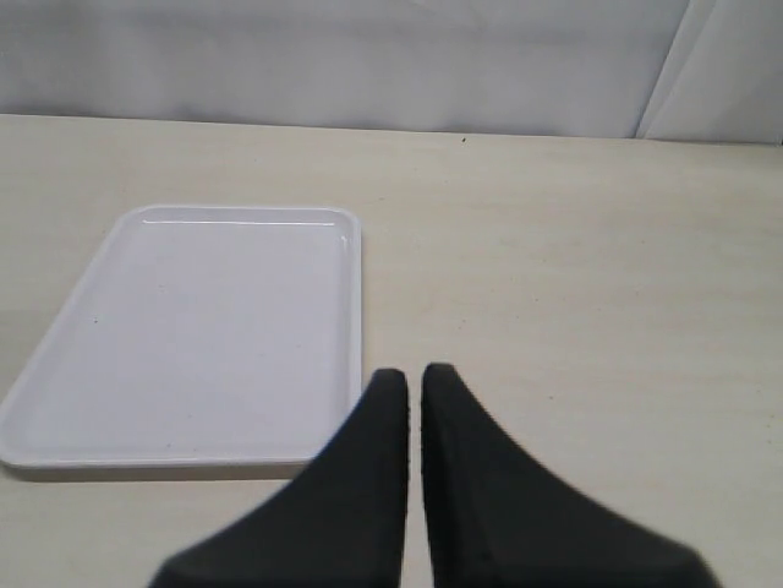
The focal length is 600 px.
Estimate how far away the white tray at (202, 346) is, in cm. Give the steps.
Physical size ≈ 19.4 cm
Opposite edges: (44, 337), (360, 337)
Size in pixels = 360 - 44 = 316 px
Depth = focal length · physical size / size in pixels = 600 · 19.4 / 316 = 36.8 cm
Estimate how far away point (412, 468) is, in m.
0.12
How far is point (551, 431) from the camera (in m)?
0.34
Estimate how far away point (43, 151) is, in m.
0.61
